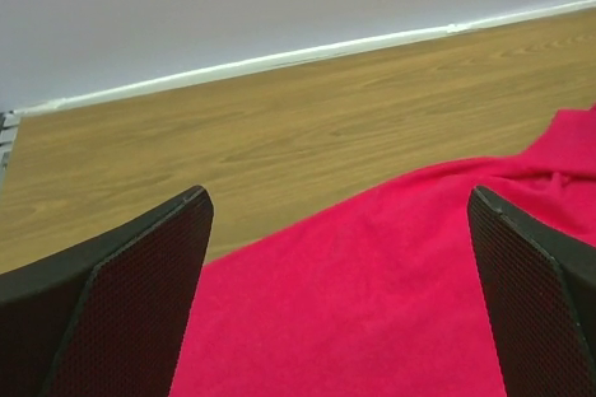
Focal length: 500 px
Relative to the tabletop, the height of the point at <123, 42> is 0.06 m.
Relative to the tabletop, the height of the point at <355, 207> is 0.00 m.
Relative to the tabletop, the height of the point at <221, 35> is 0.04 m.
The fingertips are 0.27 m off the tabletop.
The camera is 0.39 m above the tabletop.
